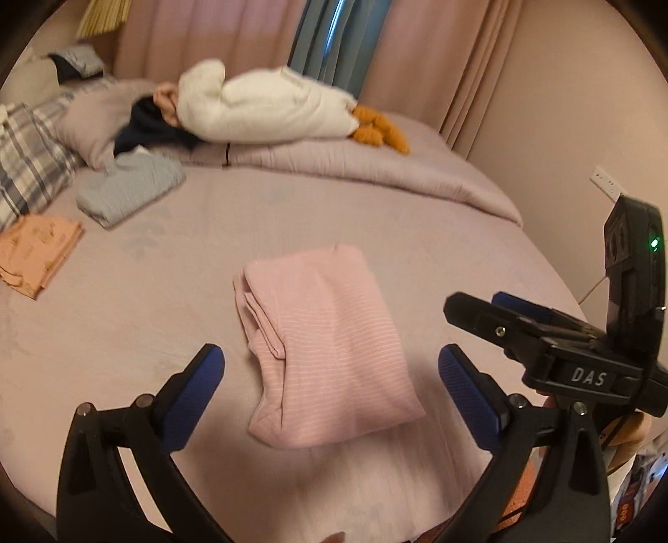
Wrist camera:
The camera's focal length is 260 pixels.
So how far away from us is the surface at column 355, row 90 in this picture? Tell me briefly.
About 112.6 cm from the camera.
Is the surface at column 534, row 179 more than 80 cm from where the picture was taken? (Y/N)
Y
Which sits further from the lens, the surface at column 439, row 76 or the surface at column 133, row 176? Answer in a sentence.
The surface at column 439, row 76, it's more distant.
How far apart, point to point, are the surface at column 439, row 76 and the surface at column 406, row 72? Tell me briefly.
Around 22.3 cm.
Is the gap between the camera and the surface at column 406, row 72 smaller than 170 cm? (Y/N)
Y
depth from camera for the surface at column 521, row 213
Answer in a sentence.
That's 115.2 cm.
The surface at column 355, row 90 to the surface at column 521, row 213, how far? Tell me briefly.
Estimated: 116.0 cm.
